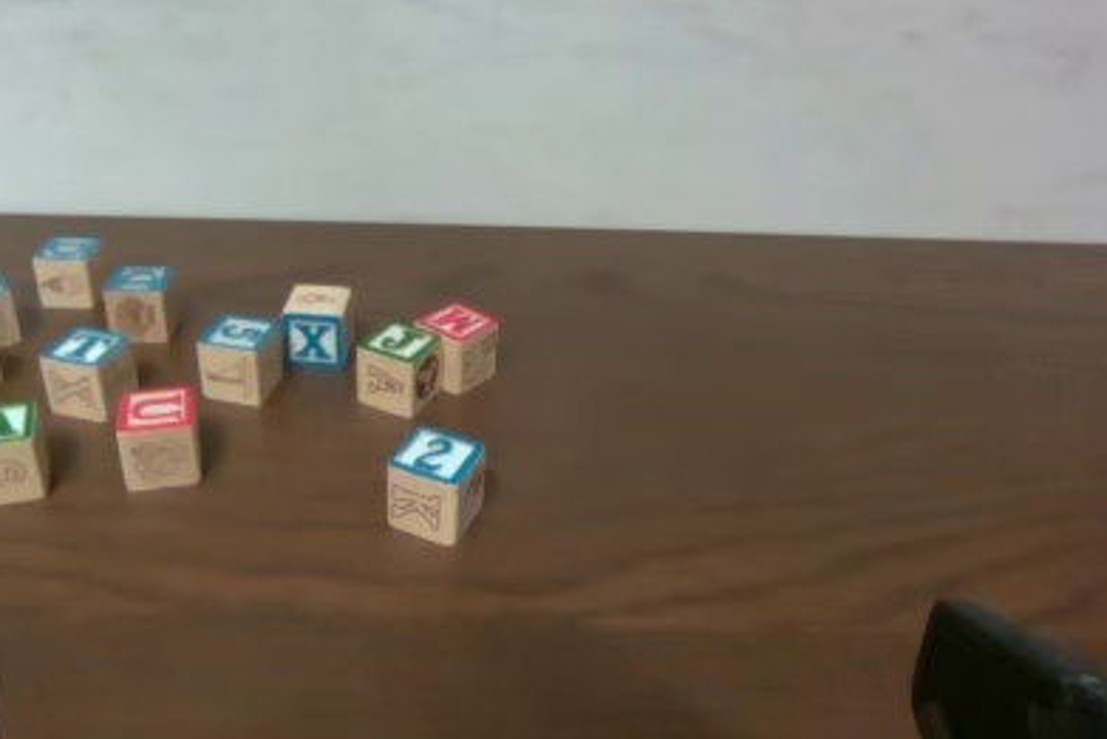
the cube located at <434, 465> width - 3.7 cm
estimated depth of the green block located at <1, 423> - 36.3 cm
